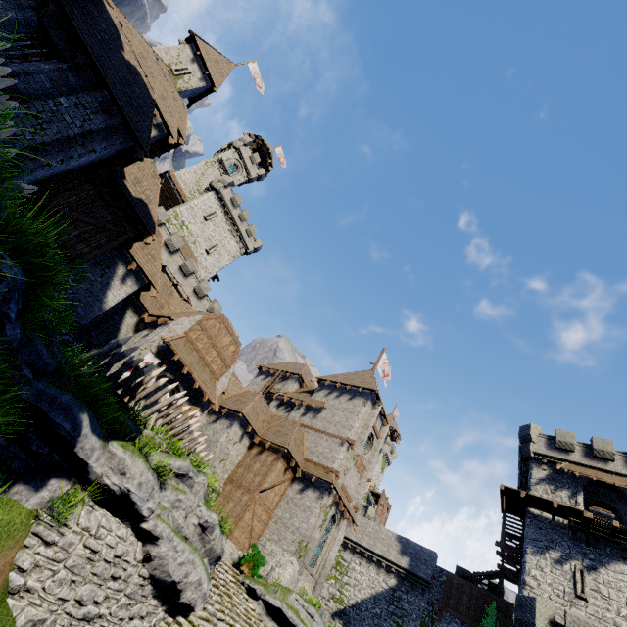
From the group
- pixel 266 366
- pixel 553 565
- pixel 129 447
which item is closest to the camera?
pixel 129 447

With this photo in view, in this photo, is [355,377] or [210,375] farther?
[355,377]

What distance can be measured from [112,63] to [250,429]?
22.2m

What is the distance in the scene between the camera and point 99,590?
884 centimetres

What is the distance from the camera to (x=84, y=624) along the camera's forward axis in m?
8.60

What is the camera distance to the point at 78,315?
1539 cm

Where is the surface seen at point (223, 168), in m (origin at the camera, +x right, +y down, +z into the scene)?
(-13.75, -22.32, 48.09)

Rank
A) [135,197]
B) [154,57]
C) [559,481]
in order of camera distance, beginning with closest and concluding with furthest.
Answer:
[135,197] → [154,57] → [559,481]

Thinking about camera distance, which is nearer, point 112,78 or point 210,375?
point 112,78

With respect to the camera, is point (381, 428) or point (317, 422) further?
point (381, 428)

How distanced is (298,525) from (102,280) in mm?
20126

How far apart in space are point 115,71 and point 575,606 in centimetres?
3805

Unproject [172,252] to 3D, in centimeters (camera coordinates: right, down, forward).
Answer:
(-1537, -670, 3428)

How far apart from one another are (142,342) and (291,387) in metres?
18.0

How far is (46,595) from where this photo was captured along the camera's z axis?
772 centimetres

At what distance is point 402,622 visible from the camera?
1114 inches

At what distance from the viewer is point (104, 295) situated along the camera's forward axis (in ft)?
53.3

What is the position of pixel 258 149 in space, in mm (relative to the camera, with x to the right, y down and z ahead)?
(-10268, -30441, 58156)

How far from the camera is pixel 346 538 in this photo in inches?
1369

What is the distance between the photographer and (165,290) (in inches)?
905

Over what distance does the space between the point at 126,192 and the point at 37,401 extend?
10432 millimetres

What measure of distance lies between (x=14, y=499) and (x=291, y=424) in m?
21.2

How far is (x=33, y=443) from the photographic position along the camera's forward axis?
22.8ft
